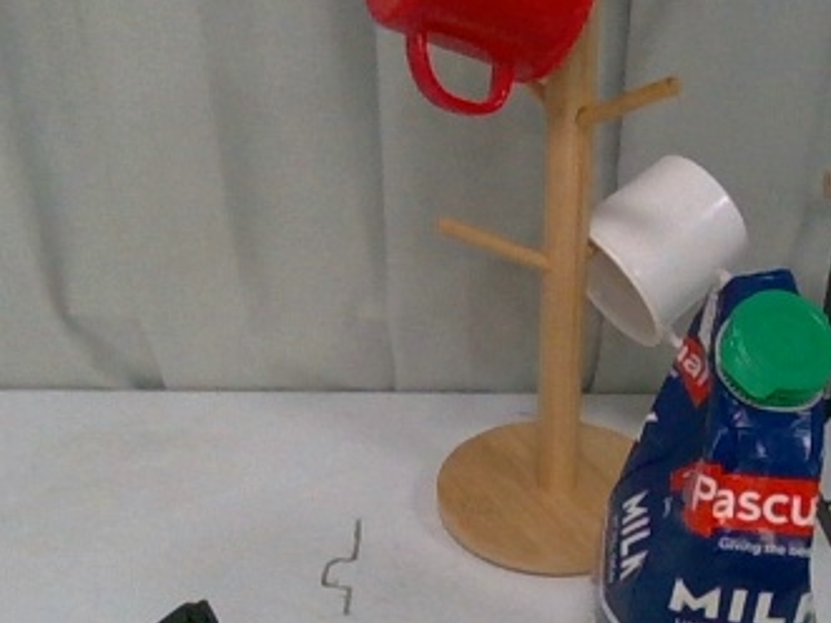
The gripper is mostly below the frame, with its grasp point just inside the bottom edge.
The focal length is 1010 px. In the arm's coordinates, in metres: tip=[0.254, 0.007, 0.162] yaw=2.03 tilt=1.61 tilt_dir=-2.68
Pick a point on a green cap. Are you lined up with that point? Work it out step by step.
Green cap: pixel (777, 342)
Going straight down, the gripper lands: below the image
Gap right in the image ~ 0.061 m
Gap up in the image ~ 0.162 m
Image right, in the arm's axes = (cos(yaw), sin(yaw)) = (cos(2.03), sin(2.03)) = (-0.443, 0.896)
Image up, in the arm's axes = (-sin(yaw), cos(yaw)) = (-0.896, -0.443)
Move = gap right * image right + gap up * image up = 0.061 * (-0.443, 0.896) + 0.162 * (-0.896, -0.443) = (-0.172, -0.017) m
Goal = tip + move = (0.254, 0.007) + (-0.172, -0.017) = (0.082, -0.010) m
Length of the move = sqrt((-0.172)**2 + (-0.017)**2) = 0.173 m
Lined up (within 0.02 m)? 0.173 >= 0.02, so no
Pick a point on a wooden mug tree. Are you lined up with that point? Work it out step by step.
Wooden mug tree: pixel (525, 488)
Going straight down, the gripper lands: below the image
Gap right in the image ~ 0.003 m
Gap up in the image ~ 0.365 m
Image right, in the arm's axes = (cos(yaw), sin(yaw)) = (cos(2.03), sin(2.03)) = (-0.443, 0.896)
Image up, in the arm's axes = (-sin(yaw), cos(yaw)) = (-0.896, -0.443)
Move = gap right * image right + gap up * image up = 0.003 * (-0.443, 0.896) + 0.365 * (-0.896, -0.443) = (-0.328, -0.159) m
Goal = tip + move = (0.254, 0.007) + (-0.328, -0.159) = (-0.074, -0.152) m
Length of the move = sqrt((-0.328)**2 + (-0.159)**2) = 0.365 m
Lined up (within 0.02 m)? 0.365 >= 0.02, so no
